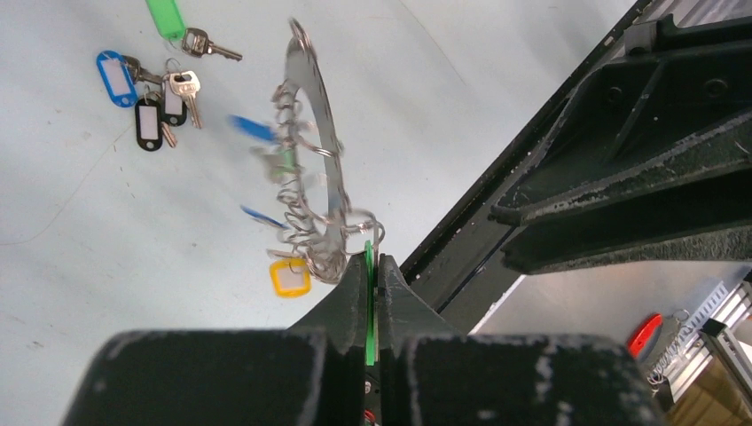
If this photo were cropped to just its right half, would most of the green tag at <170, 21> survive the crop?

no

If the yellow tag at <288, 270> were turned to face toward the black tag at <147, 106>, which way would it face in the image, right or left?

left

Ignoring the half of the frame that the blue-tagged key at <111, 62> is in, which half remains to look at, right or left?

right

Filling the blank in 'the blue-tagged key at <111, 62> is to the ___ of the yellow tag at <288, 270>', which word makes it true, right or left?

left

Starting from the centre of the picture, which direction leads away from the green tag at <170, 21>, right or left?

right

